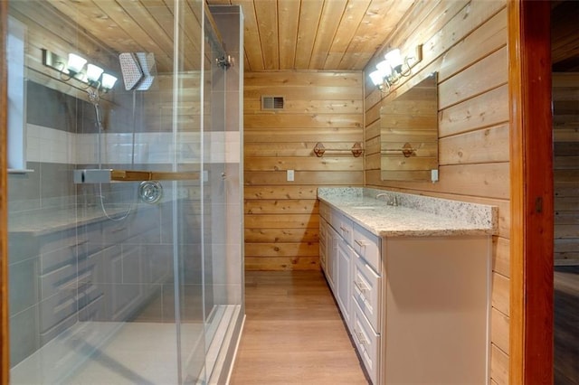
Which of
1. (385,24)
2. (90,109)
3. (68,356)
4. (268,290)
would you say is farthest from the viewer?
(268,290)

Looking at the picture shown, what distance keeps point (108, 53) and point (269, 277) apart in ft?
8.23

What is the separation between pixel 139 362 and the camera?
5.13ft

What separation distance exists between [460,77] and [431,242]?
0.95 m

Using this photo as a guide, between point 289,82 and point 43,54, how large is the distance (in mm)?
2306

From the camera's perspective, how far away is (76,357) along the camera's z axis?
1.62 metres

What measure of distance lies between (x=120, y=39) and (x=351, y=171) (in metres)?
2.50

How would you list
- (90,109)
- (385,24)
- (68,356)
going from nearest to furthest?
1. (68,356)
2. (90,109)
3. (385,24)

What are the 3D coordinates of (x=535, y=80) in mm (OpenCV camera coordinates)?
(999, -454, 1173)

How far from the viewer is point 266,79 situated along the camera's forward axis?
133 inches

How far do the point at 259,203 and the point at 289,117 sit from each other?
107 cm

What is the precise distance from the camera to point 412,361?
1.35 metres

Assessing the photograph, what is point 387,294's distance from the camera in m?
1.35

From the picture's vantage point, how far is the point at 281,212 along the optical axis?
342 centimetres

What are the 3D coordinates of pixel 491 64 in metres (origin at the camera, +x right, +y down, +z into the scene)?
(0.95, -0.60, 1.35)

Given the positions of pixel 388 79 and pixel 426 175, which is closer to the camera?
pixel 426 175

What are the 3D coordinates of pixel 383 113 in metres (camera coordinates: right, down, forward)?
(0.89, -0.75, 2.74)

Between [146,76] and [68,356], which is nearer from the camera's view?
[68,356]

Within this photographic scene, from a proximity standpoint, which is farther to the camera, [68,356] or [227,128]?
[227,128]

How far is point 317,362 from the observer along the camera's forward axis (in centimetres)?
178

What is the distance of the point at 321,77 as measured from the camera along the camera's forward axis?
338 centimetres

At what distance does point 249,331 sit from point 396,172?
5.72 ft

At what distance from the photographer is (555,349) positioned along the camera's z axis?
1.75m
